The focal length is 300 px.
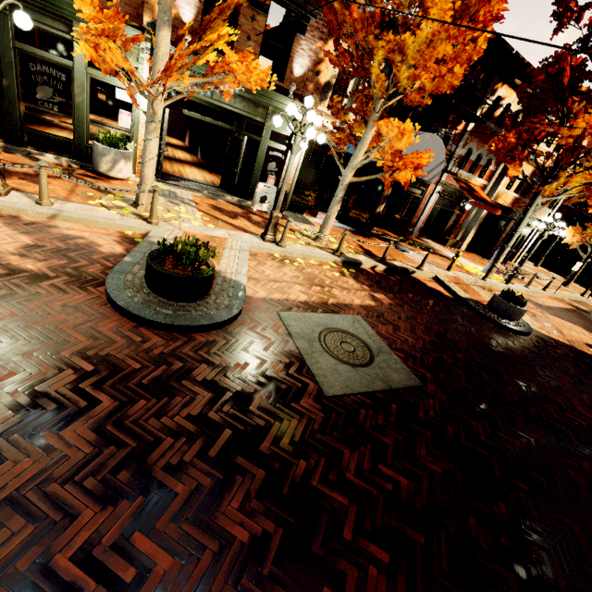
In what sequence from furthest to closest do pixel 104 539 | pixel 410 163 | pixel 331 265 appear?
pixel 331 265, pixel 410 163, pixel 104 539

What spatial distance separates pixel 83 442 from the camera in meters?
2.66

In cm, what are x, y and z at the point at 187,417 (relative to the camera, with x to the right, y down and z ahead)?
(-117, 131, 319)

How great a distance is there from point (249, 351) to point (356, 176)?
11729mm

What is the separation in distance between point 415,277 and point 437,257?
198 inches

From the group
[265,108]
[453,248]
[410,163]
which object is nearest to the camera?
[410,163]

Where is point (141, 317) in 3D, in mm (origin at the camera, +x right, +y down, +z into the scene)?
(-2151, 302, 4109)

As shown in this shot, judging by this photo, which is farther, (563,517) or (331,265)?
(331,265)

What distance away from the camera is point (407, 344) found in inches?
245

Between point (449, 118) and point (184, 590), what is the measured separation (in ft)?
58.2

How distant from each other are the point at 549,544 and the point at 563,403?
160 inches

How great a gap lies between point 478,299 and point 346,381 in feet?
28.1

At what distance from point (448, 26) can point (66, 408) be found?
10.1 metres

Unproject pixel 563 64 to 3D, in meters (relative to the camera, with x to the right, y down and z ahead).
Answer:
(9.77, -8.45, 10.80)

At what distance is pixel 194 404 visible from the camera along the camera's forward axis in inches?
132

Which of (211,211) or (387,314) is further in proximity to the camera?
(211,211)

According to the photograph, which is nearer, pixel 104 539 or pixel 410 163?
pixel 104 539

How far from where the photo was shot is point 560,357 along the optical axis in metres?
8.55

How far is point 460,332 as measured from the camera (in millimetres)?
7734

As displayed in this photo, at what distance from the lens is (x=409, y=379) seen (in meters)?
5.12

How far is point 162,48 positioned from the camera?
5.93 meters

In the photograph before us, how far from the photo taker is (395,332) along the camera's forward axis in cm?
653

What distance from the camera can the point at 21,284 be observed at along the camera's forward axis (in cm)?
411
